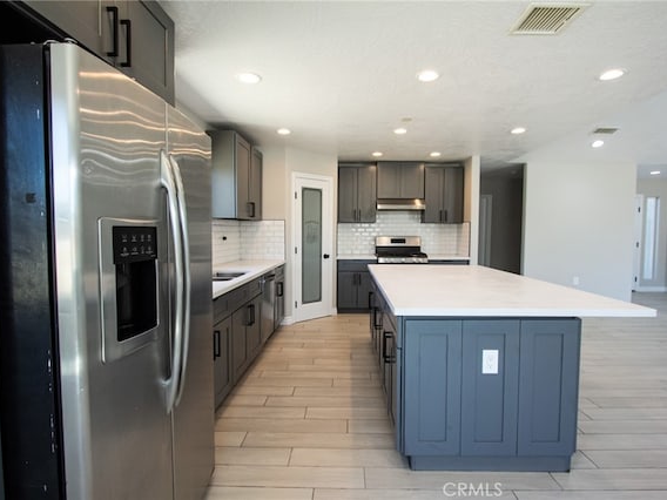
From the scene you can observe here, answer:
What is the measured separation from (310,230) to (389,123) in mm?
1923

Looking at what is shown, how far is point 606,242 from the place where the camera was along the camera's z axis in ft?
19.4

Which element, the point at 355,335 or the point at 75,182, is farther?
the point at 355,335

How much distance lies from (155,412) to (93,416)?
0.27 m

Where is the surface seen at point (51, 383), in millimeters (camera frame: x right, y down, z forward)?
(-681, 322, 868)

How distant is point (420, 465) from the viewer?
1.85 meters

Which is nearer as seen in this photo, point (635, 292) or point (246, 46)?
point (246, 46)

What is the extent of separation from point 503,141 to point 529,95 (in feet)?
5.45

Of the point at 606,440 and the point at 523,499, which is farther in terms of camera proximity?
the point at 606,440

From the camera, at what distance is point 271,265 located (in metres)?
3.87

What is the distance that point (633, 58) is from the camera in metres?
2.17

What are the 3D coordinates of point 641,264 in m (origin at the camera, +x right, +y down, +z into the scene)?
(6.51, 0.31, 7.34)

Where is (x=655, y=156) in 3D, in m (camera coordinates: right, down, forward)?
(5.21, -1.51, 5.60)

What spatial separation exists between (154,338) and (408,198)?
4941 mm

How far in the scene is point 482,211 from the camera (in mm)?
7743

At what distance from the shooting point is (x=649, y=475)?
179 centimetres

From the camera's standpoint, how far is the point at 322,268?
513 cm

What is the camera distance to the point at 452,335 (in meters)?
1.76

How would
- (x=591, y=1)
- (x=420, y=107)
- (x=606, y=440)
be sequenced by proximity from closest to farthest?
(x=591, y=1) < (x=606, y=440) < (x=420, y=107)

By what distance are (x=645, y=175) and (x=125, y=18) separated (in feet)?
28.7

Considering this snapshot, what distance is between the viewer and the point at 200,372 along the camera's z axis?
1.51 meters

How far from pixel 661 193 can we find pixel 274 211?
7952 mm

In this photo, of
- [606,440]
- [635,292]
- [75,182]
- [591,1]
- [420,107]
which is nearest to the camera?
[75,182]
